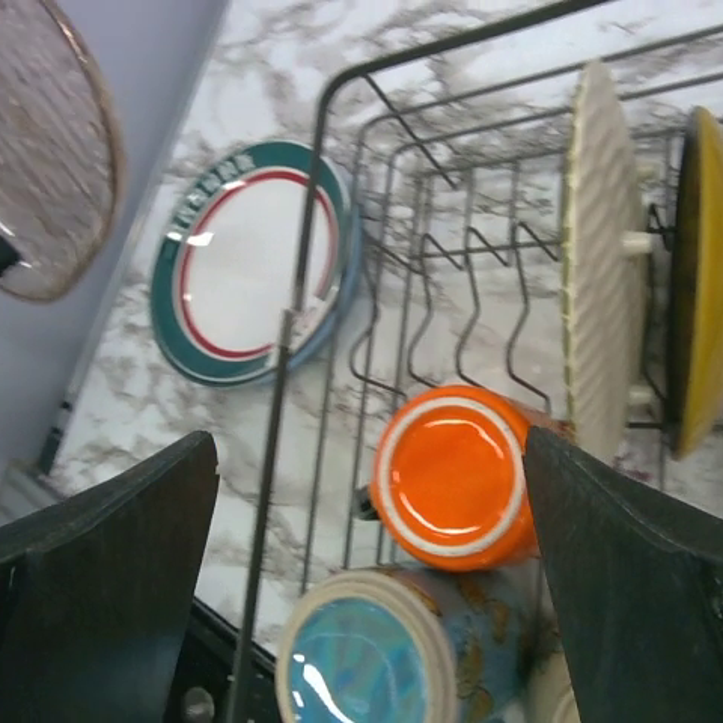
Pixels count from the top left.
Of the two objects the rack located at (457, 172) and the small dark-rimmed yellow plate located at (708, 267), the farther one from the fingertips is the rack.
Horizontal direction the orange mug located at (446, 490) must be moved in the image to align with the gripper: left.
In distance from the camera, the orange mug located at (446, 490) compared with the rack located at (457, 172) is closer.
In image terms, the vertical direction the orange mug located at (446, 490) must move to reach the rack located at (457, 172) is up.
